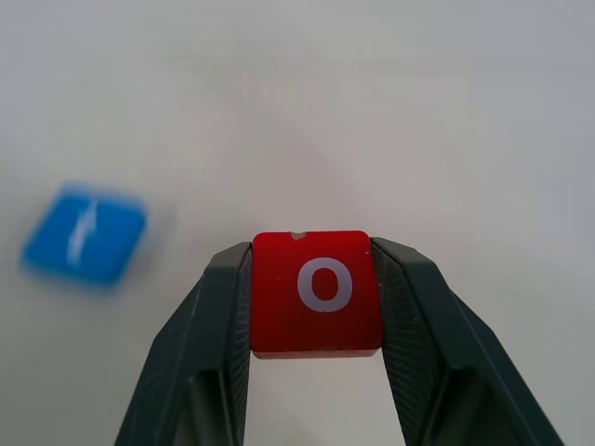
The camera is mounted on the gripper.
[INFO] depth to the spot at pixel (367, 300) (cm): 9.0
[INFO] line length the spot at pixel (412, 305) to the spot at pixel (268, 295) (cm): 3.7
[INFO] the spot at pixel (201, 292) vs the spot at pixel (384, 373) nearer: spot at pixel (201, 292)
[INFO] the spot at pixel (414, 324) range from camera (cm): 6.7
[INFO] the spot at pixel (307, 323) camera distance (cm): 8.8
